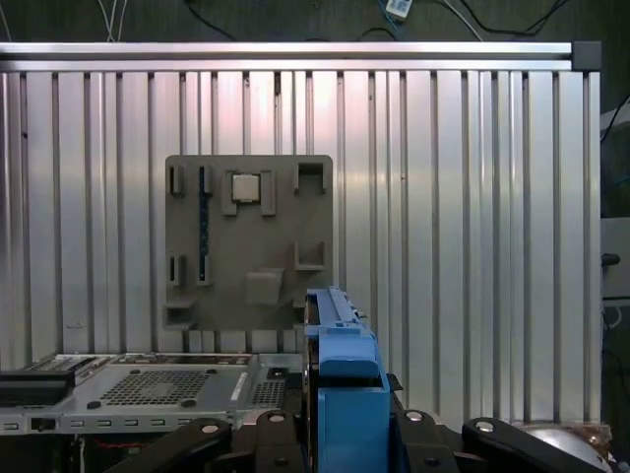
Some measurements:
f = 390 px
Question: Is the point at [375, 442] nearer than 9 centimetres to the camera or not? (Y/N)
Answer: N

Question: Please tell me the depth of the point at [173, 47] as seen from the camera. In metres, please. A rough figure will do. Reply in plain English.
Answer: From where the picture was taken, the point at [173, 47] is about 0.49 metres away.

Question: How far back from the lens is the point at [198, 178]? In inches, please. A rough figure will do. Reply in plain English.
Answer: From the viewpoint of this photo, the point at [198, 178] is 19 inches away.

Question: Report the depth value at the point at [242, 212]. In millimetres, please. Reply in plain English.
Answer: The point at [242, 212] has a depth from the camera of 485 millimetres.

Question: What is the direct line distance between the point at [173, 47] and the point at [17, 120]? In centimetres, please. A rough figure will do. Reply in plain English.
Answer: From the point at [173, 47] to the point at [17, 120] it is 22 centimetres.

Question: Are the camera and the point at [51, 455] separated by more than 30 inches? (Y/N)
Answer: N

